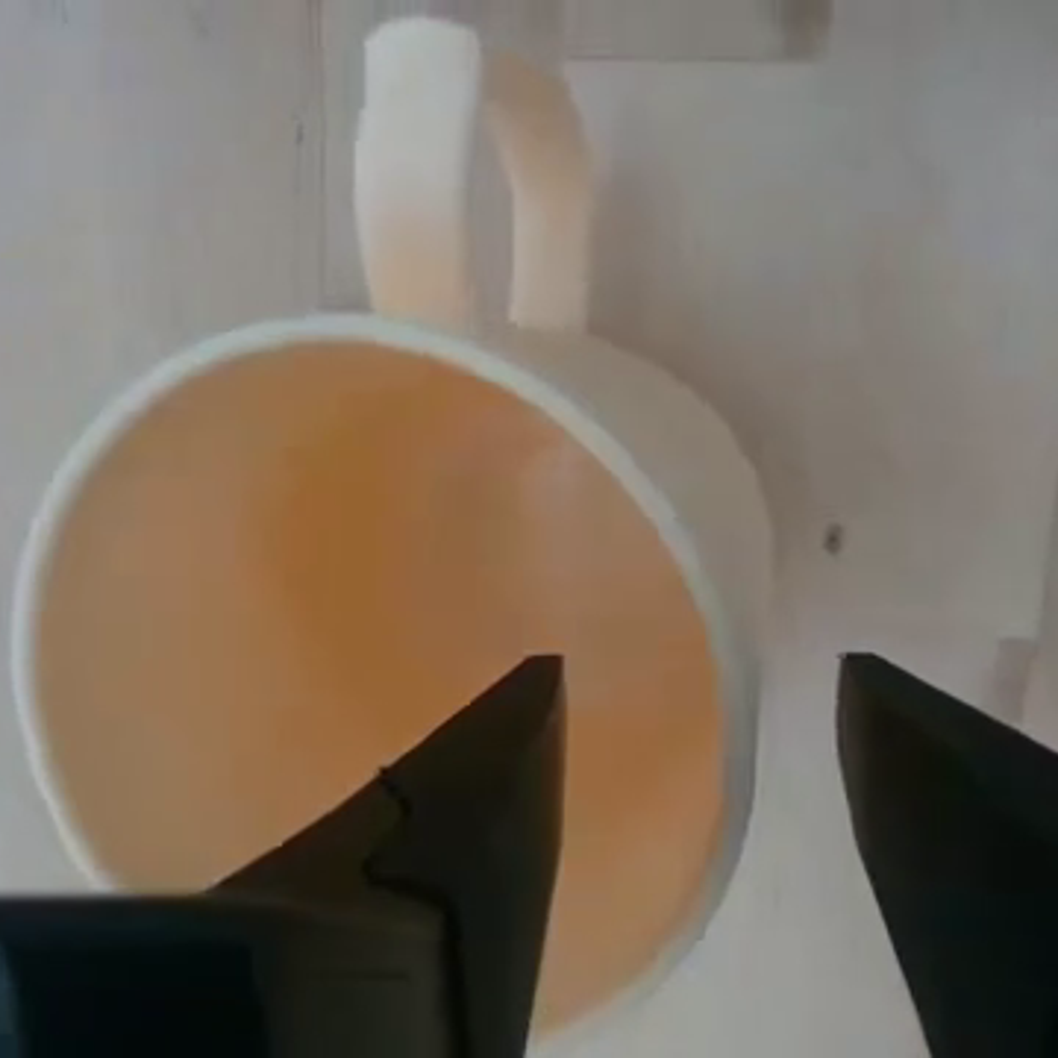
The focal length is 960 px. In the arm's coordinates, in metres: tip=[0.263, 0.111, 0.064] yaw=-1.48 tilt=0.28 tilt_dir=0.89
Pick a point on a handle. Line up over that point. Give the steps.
Handle: at (430, 74)
Going straight down, the gripper lands at: (706, 704)
Error right in the image: about -0.032 m
Error up in the image: about 0.070 m
Image right, in the arm's axes = (cos(yaw), sin(yaw)) = (cos(-1.48), sin(-1.48)) = (0.091, -0.996)
Image up, in the arm's axes = (-sin(yaw), cos(yaw)) = (0.996, 0.091)
Move = error right * image right + error up * image up = -0.032 * (0.091, -0.996) + 0.070 * (0.996, 0.091) = (0.067, 0.038) m
Goal = tip + move = (0.263, 0.111) + (0.067, 0.038) = (0.330, 0.149) m
Length of the move = sqrt(0.067^2 + 0.038^2) = 0.077 m
Lined up before moving (within 0.02 m)? 0.077 >= 0.02, so no
